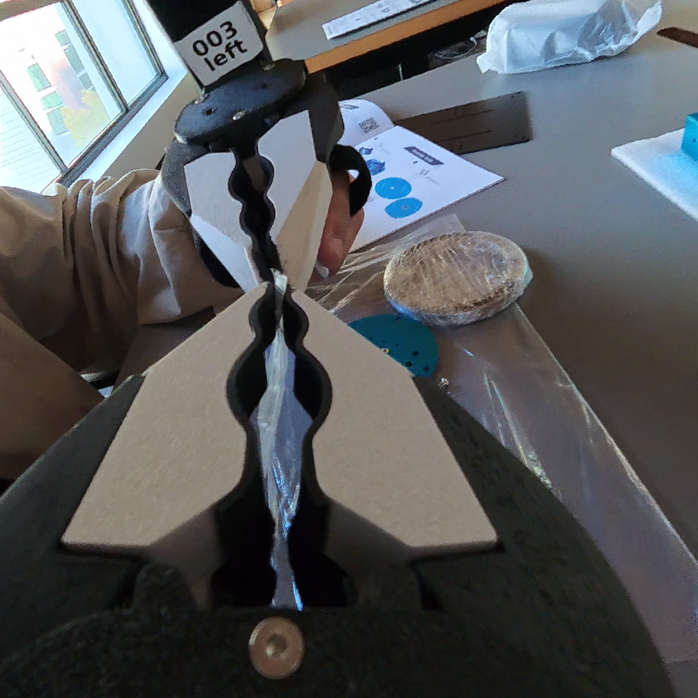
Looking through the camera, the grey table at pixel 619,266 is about 0.313 m away.
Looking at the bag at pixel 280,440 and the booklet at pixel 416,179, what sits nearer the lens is the bag.
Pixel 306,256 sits 0.163 m from the camera.
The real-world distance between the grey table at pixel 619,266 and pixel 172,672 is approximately 0.337 m.
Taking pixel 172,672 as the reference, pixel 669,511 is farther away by 0.161 m.
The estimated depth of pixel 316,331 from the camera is 0.111 m.
